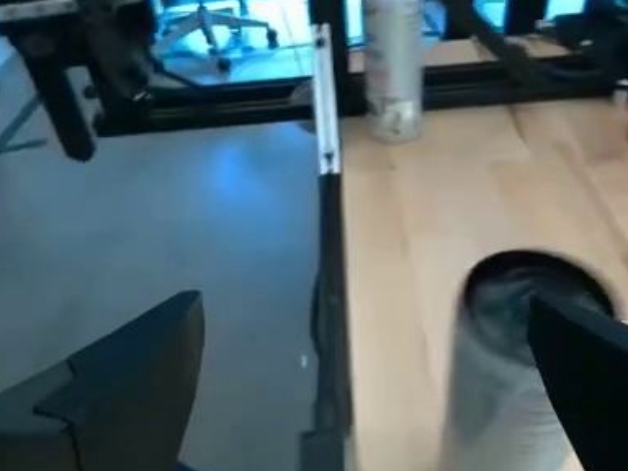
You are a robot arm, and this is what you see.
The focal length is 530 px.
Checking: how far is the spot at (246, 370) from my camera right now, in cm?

I'd say 140.6 centimetres.

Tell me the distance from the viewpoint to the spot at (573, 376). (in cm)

It's roughly 9.1 centimetres from the lens.

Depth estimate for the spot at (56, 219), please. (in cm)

Roughly 199.9 centimetres.

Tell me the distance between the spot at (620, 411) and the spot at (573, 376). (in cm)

Roughly 1.3 centimetres in a straight line.

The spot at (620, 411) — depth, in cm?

Maybe 7.8 centimetres.

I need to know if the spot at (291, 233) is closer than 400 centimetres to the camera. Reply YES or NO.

YES

